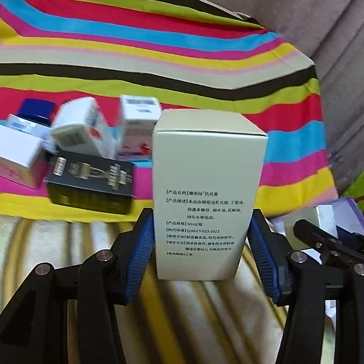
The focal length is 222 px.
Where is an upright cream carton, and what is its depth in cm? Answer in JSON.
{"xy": [208, 187], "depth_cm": 9.7}
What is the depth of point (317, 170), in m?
0.376
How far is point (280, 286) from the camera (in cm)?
6.6
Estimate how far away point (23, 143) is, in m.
0.160
